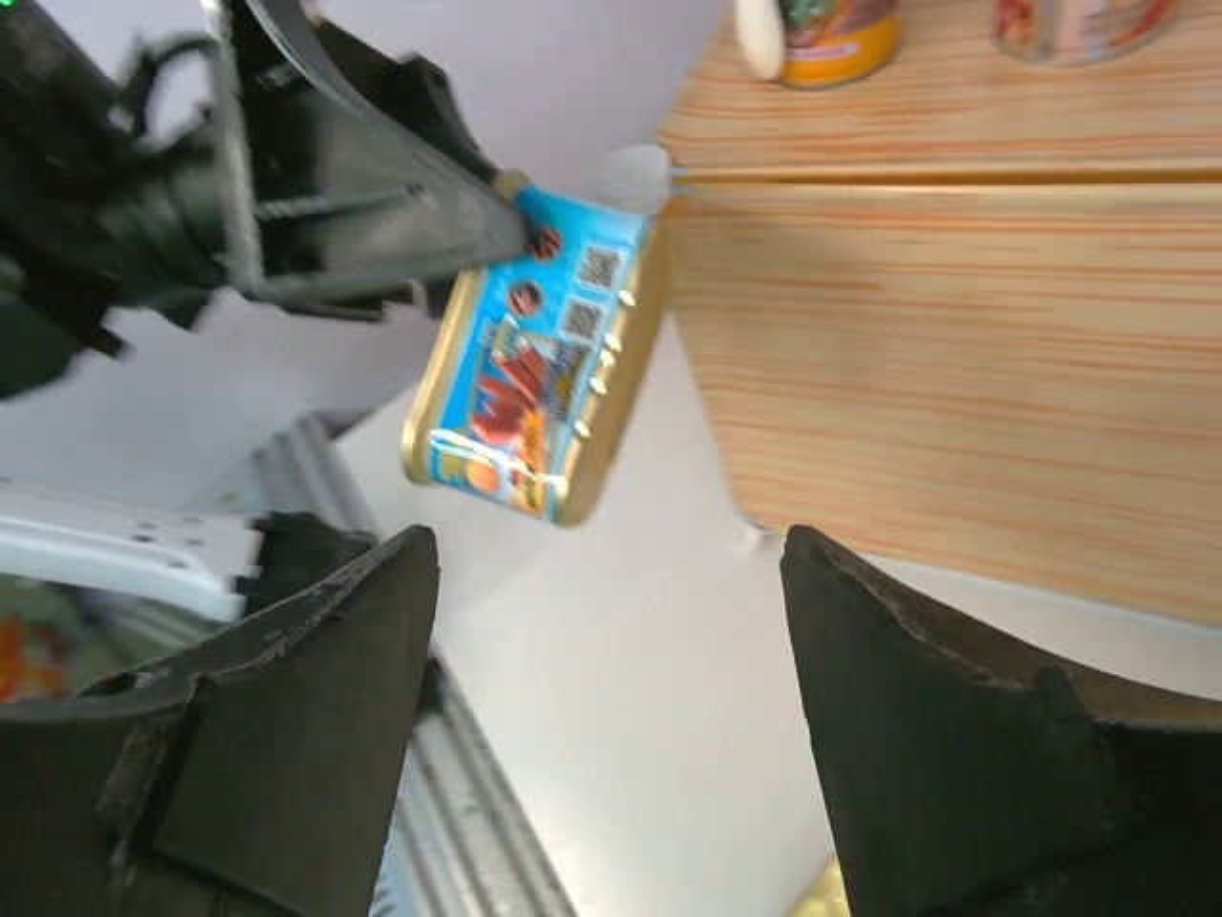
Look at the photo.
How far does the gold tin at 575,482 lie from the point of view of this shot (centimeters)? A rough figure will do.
The camera is 21 centimeters from the gold tin at 575,482.
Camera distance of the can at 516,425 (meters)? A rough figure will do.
Depth: 0.21 meters.
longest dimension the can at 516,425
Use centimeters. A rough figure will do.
It's 9 centimeters long.
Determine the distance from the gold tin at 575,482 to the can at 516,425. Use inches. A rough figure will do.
About 1 inch, straight-line.
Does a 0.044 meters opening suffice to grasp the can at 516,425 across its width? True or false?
False.
